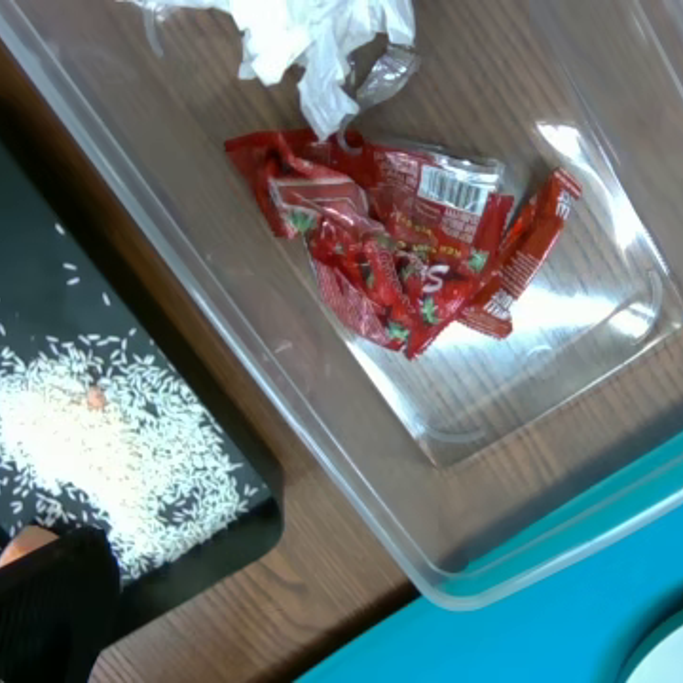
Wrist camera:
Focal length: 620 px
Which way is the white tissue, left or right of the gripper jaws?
left
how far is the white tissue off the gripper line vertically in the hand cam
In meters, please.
0.076 m up
